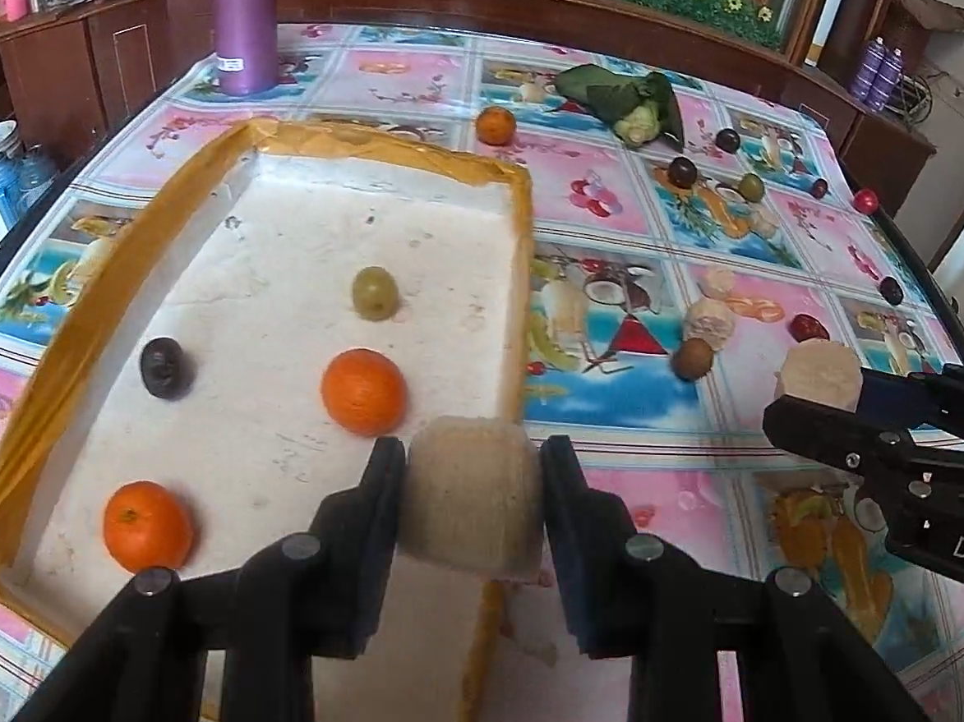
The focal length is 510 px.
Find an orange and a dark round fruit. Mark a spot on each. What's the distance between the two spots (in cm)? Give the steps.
Orange: at (365, 397), depth ≈ 18.6 cm
Dark round fruit: at (164, 364), depth ≈ 18.8 cm
Offset in the image plane ≈ 9.2 cm
Depth offset = 18.8 − 18.6 = 0.2 cm
Total distance = √(offset in the image plane² + depth offset²) = √(9.2² + 0.2²) = 9.2 cm
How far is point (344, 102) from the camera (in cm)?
41.8
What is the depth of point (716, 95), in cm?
51.8
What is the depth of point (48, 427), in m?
0.15
